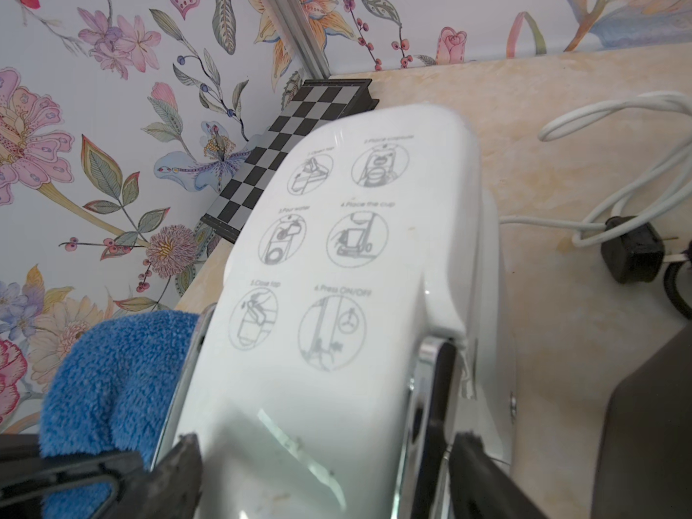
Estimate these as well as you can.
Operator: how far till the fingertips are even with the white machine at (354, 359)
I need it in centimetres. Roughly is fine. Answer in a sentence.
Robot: For the fingertips to be even with the white machine at (354, 359), the arm must advance 1 centimetre.
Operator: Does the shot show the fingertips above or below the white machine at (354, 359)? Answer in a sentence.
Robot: The fingertips appear below the white machine at (354, 359) in the shot.
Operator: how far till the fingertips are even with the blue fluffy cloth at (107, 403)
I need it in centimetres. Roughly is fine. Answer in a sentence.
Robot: For the fingertips to be even with the blue fluffy cloth at (107, 403), the arm must advance 2 centimetres.
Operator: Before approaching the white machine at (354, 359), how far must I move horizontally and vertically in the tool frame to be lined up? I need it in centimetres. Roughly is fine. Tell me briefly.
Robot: Go 1 centimetre to the right and 3 centimetres up.
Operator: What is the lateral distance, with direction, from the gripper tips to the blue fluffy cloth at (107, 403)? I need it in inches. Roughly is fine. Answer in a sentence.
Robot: Relative to the jaws, the side-to-side position of the blue fluffy cloth at (107, 403) is 3 inches to the left.
